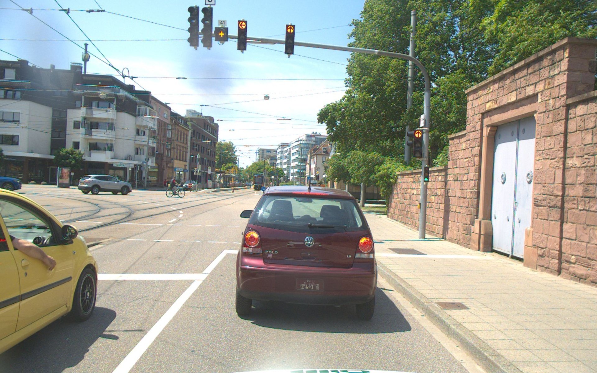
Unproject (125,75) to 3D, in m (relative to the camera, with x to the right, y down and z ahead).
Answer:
(-7.14, -4.13, 20.10)

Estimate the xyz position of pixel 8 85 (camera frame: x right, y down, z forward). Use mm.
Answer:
(-37468, -11940, 63859)

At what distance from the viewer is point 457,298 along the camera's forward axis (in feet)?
22.0

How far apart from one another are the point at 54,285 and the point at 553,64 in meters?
8.67

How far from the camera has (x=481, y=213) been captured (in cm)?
1229

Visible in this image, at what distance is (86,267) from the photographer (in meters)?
5.30

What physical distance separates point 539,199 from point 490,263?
154 cm

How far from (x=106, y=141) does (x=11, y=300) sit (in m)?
71.5

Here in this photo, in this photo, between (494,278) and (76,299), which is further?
(494,278)

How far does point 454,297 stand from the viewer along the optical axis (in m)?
6.47

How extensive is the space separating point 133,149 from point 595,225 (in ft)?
243

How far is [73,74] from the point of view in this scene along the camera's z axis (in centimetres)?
7111

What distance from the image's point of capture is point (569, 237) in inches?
330

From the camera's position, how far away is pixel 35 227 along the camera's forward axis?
5.28m

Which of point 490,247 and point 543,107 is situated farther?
point 490,247

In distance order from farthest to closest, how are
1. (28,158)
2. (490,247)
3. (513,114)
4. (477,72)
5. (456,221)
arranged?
1. (28,158)
2. (477,72)
3. (456,221)
4. (490,247)
5. (513,114)

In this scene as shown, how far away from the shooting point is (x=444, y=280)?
25.6 feet

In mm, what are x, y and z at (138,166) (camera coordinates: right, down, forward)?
(-22994, -2212, 69850)

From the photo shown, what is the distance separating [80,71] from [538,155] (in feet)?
243

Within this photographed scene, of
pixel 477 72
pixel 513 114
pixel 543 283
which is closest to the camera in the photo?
pixel 543 283

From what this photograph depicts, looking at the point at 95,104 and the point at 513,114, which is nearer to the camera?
the point at 513,114

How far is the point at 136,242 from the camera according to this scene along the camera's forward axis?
1199 centimetres

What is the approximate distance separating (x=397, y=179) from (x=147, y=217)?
35.0 ft
